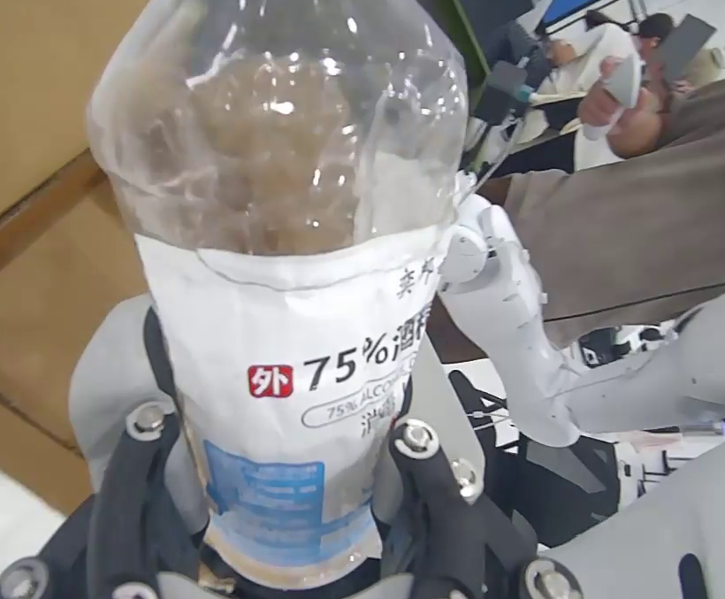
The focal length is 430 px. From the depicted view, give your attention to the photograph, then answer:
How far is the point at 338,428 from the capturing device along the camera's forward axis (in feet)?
0.28

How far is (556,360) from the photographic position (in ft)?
2.10

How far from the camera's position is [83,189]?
435mm

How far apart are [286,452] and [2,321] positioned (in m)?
0.42

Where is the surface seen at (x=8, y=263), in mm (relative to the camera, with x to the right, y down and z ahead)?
(-348, -39, 363)

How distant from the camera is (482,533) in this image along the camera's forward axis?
0.248ft

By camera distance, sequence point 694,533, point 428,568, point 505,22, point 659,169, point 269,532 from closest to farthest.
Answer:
point 428,568
point 269,532
point 694,533
point 659,169
point 505,22

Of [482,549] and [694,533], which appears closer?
[482,549]

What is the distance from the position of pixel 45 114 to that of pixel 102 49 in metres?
0.07

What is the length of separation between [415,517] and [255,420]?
3.6 cm

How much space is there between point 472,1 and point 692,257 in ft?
2.75

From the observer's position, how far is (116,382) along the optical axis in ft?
0.32

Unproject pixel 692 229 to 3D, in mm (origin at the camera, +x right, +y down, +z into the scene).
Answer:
(497, -104, 710)

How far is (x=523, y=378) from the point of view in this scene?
63.3 centimetres

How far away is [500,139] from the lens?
46.8 centimetres

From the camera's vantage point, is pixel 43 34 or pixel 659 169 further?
pixel 659 169

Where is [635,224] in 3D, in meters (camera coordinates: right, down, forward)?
(0.435, -0.119, 0.753)

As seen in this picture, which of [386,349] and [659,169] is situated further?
[659,169]

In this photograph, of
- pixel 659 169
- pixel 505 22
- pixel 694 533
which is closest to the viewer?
pixel 694 533

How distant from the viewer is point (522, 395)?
0.65 m

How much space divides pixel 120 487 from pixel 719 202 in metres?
0.86

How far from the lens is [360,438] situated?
0.09 metres

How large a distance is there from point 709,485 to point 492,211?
335mm
